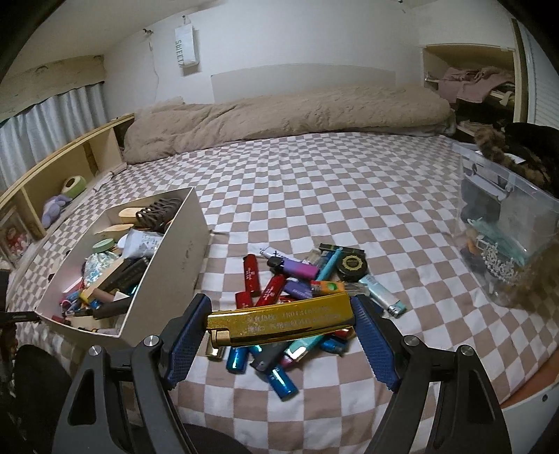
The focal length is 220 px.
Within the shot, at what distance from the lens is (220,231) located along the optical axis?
44.6 cm

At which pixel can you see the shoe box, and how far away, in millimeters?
[168,269], 258 millimeters

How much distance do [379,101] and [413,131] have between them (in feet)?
0.76

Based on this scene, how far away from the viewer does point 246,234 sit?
0.43 m

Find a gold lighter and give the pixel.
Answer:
(280, 323)

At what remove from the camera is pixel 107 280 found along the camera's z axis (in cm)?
24.1

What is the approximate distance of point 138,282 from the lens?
0.26 meters

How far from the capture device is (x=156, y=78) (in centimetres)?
93.8

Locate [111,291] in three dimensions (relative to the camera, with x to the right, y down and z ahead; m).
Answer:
(-0.242, 0.072, 0.231)

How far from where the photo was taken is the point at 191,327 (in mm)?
84

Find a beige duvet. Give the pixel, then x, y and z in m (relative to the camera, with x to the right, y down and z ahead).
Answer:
(280,119), at (-0.007, -0.577, 0.913)

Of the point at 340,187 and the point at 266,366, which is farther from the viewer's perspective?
the point at 340,187

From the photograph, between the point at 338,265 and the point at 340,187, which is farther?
the point at 340,187

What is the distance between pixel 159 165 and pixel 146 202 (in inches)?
26.31

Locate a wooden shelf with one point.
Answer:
(59,175)

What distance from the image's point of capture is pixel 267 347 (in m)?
0.22

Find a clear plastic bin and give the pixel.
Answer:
(507, 238)

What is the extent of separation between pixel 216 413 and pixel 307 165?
26.51 inches

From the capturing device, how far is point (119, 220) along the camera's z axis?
403 millimetres

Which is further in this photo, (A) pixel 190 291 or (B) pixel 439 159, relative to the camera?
(B) pixel 439 159

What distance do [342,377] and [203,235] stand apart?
0.34 m

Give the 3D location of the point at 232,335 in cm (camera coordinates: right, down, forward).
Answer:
(-2.4, 4.6, 9.6)
